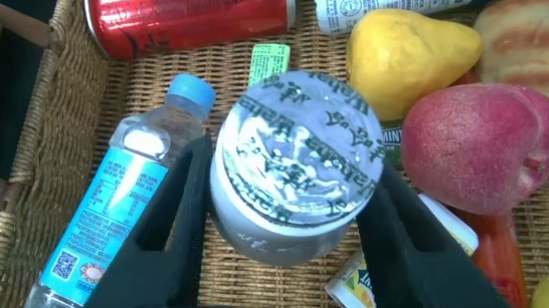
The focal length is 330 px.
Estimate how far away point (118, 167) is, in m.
0.19
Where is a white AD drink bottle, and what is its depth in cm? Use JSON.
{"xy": [295, 166], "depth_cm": 8.6}
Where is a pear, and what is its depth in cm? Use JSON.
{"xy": [407, 61], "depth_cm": 19.3}
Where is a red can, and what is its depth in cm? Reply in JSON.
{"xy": [191, 16], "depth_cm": 23.6}
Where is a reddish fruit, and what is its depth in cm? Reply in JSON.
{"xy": [482, 144], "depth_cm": 15.2}
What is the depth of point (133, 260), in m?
0.08
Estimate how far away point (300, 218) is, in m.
0.08
